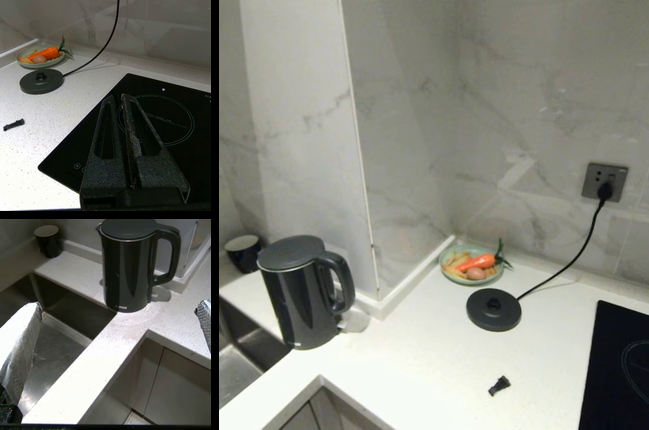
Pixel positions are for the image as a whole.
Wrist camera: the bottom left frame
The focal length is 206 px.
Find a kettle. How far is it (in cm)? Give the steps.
Position in the image: (131, 262)
Opposite edges: (102, 265), (179, 257)
Span in pixels = √((179 − 102)² + (265 − 257)²) = 77 px
Real span ≈ 18.6 cm
Distance from the camera = focal length × real span ÷ span in pixels = 206 × 18.6 ÷ 77 = 49.8 cm
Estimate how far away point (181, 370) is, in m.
0.586
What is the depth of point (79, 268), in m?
0.746
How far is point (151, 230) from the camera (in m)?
0.450
